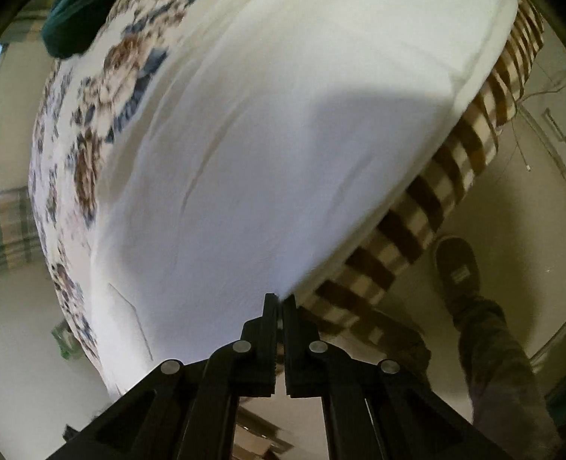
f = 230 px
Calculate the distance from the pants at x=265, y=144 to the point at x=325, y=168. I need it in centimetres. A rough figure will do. 4
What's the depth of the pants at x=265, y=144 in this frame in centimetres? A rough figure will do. 13
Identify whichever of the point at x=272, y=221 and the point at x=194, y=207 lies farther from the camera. point at x=194, y=207
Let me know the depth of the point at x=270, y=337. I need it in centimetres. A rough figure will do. 8
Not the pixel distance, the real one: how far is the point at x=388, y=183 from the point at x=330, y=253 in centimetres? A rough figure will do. 4
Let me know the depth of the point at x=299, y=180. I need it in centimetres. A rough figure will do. 12
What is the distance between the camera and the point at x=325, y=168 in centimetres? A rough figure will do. 11
